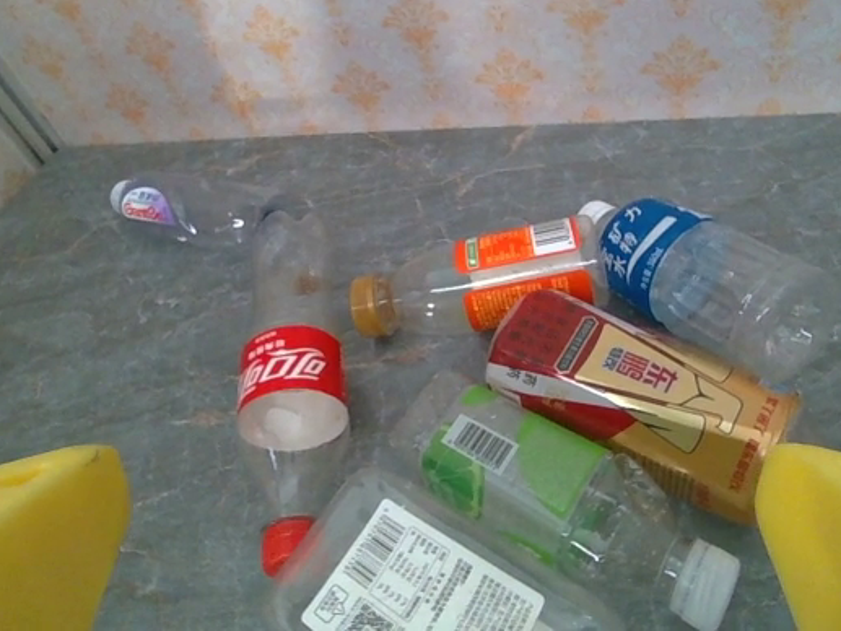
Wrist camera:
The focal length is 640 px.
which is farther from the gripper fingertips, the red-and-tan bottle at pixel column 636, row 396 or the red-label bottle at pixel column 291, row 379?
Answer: red-label bottle
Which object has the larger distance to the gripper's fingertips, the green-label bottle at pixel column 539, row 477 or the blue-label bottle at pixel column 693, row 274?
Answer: blue-label bottle
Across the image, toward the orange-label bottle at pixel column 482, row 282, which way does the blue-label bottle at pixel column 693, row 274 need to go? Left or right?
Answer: left
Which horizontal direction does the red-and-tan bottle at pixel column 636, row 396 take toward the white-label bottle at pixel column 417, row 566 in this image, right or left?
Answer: left
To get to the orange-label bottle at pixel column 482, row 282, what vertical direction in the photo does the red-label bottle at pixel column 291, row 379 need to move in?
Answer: up
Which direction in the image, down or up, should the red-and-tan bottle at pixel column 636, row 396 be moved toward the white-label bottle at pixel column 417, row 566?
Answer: down
